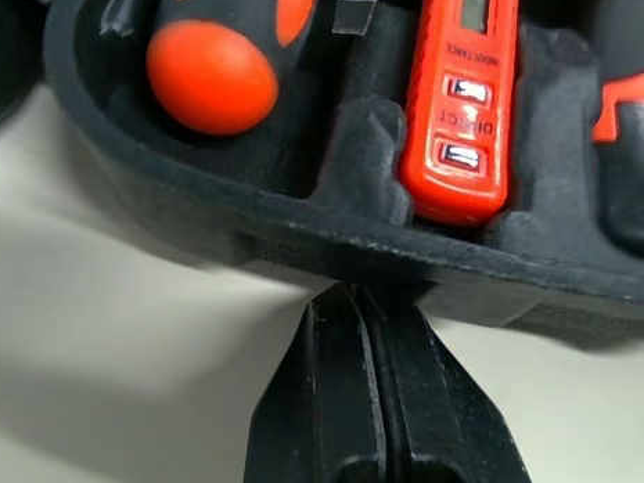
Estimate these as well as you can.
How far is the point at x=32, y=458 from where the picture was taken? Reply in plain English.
About 8.4cm.
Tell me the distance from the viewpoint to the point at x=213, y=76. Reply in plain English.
The depth is 9.1cm.
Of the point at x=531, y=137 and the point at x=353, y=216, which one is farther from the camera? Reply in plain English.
The point at x=531, y=137, I'd say.
